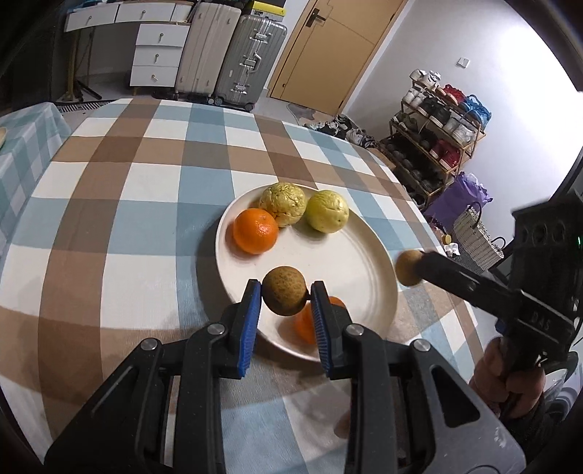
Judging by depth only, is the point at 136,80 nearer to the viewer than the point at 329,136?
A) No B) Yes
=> A)
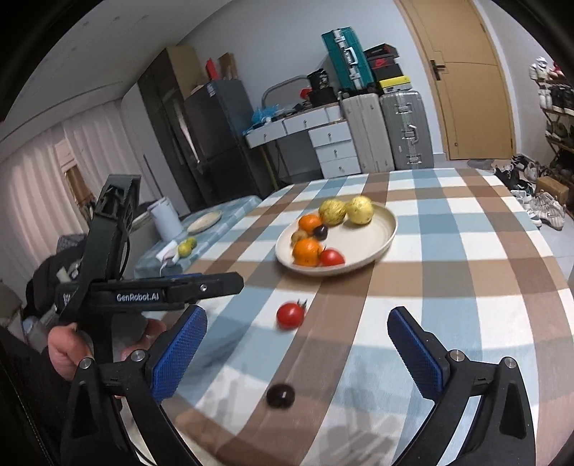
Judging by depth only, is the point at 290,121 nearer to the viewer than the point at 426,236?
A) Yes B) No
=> B)
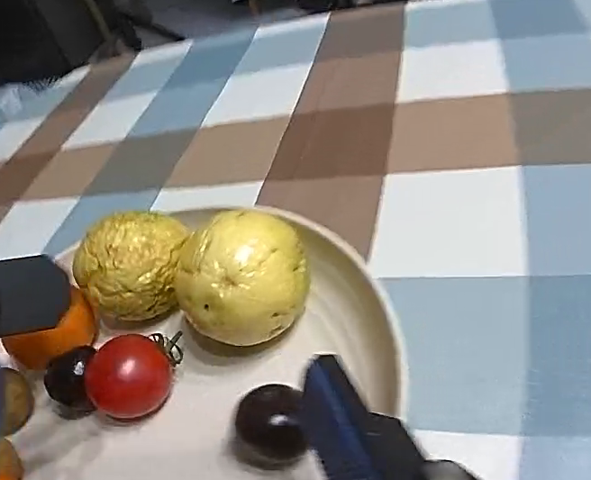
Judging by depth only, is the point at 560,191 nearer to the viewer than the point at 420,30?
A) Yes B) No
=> A)
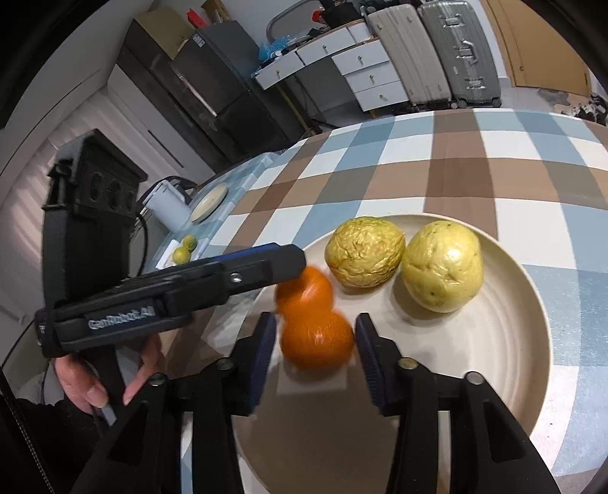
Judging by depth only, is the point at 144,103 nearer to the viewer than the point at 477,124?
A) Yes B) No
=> B)
